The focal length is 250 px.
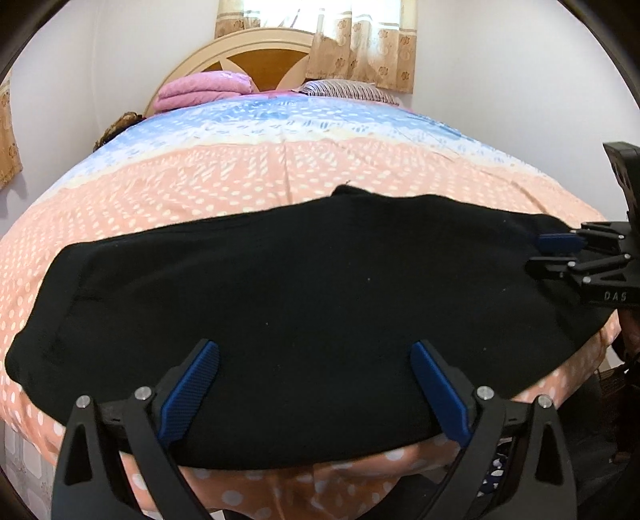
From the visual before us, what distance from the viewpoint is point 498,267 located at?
0.142m

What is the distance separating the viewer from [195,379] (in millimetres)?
81

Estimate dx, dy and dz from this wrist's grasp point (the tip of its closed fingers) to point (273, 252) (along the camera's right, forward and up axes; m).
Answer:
(-0.022, 0.007, 0.046)

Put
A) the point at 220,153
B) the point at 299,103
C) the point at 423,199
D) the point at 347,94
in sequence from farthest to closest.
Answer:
1. the point at 347,94
2. the point at 299,103
3. the point at 220,153
4. the point at 423,199

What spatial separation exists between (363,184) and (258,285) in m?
0.167

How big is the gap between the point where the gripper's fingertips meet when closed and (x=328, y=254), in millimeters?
47

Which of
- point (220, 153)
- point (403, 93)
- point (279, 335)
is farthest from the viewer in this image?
point (403, 93)

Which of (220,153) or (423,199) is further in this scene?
(220,153)

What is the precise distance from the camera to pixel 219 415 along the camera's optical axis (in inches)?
3.16

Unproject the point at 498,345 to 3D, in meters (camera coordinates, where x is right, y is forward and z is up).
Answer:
(0.105, 0.104, -0.041)

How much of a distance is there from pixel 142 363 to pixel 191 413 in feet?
0.137

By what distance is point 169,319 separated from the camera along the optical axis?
0.360ft

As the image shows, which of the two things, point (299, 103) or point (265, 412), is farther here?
point (299, 103)

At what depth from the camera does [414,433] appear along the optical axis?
3.12 inches

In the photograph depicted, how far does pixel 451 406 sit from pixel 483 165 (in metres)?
0.564

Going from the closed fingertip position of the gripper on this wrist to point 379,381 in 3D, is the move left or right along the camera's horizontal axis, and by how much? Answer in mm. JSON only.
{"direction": "right", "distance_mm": 29}

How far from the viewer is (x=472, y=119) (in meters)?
1.374

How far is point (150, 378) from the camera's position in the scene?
0.288 feet

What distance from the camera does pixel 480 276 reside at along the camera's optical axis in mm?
137

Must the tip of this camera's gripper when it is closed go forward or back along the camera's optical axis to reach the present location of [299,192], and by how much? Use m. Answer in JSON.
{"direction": "forward", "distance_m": 0.094}

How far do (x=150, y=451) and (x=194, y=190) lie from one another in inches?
10.13

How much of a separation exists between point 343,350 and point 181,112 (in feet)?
4.105

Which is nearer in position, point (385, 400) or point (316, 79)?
point (385, 400)

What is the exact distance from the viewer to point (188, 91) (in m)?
0.964

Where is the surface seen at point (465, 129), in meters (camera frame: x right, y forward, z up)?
(1.288, 1.490, 1.202)

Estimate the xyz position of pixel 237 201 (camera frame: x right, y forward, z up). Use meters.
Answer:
(-0.071, 0.217, 0.067)

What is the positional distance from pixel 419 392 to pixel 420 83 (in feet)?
7.418
